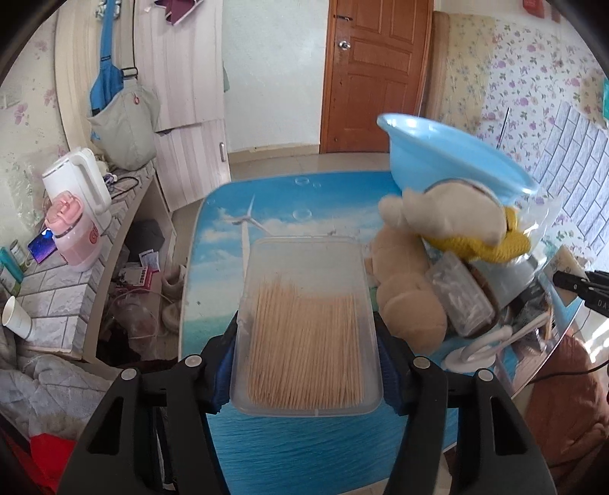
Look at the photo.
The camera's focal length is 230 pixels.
What's the depth to the plush bear at <407, 289> (centimeters)? Number only.
13.0
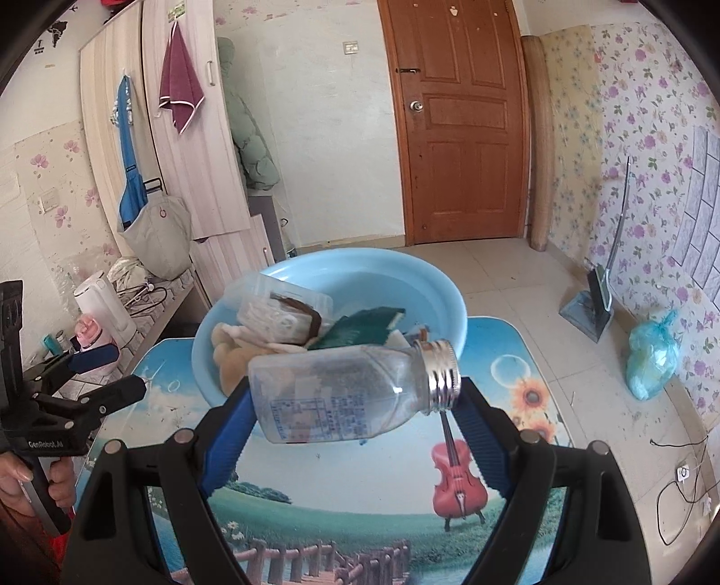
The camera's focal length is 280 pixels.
What's the depth to the picture-printed table at <383, 472> (centimeters)? Number only.
20.1
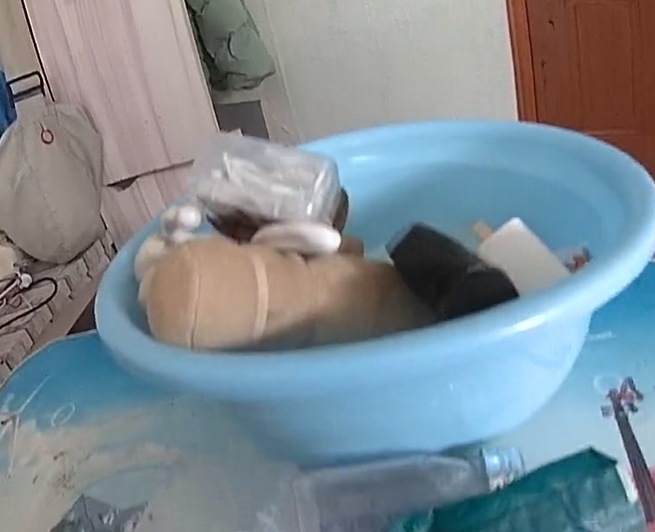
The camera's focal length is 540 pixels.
What's the depth to the surface at <150, 170> (centimeters)? Number only.
101.2
